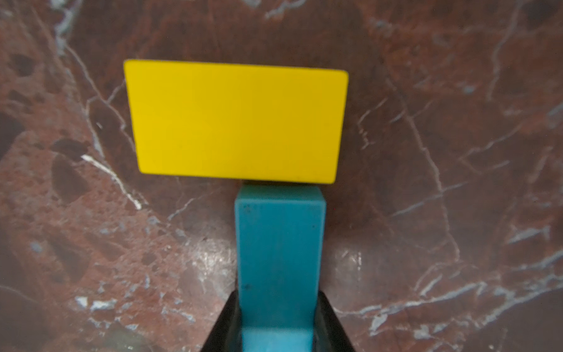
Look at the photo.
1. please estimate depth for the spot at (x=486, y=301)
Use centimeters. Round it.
10
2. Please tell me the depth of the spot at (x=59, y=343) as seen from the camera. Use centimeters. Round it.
10
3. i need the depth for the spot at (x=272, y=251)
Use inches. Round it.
3
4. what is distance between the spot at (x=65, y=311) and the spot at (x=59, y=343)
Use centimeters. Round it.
2
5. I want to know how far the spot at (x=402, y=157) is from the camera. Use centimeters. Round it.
8
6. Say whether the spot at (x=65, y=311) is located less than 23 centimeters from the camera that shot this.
yes
